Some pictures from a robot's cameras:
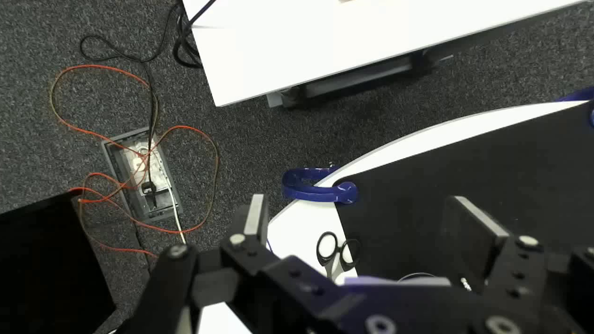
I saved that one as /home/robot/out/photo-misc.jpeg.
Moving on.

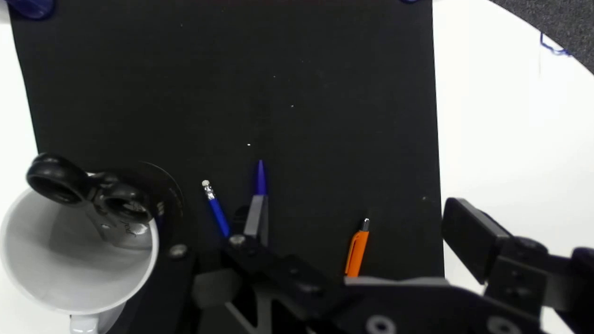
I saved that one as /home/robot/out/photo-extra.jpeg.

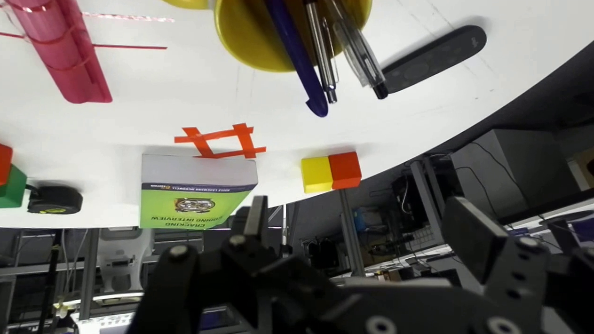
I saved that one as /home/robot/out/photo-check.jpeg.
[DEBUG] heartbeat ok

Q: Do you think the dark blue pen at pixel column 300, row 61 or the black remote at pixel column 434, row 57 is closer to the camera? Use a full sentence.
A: For the dark blue pen at pixel column 300, row 61 versus the black remote at pixel column 434, row 57, closer to the camera is the dark blue pen.
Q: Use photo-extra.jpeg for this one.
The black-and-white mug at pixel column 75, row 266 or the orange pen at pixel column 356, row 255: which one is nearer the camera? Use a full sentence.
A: For the black-and-white mug at pixel column 75, row 266 versus the orange pen at pixel column 356, row 255, closer to the camera is the black-and-white mug.
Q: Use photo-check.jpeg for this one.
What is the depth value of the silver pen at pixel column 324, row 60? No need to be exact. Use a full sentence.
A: Along the camera's viewing axis, the silver pen at pixel column 324, row 60 is 196mm out.
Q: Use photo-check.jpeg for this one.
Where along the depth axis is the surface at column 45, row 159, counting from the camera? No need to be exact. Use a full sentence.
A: The surface at column 45, row 159 is at a depth of 442mm.
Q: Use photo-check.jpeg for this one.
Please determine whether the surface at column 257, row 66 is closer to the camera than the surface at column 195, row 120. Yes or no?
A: yes
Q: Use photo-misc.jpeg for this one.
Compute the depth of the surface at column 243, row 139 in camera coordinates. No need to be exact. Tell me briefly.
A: The surface at column 243, row 139 sits 1151mm from the camera.
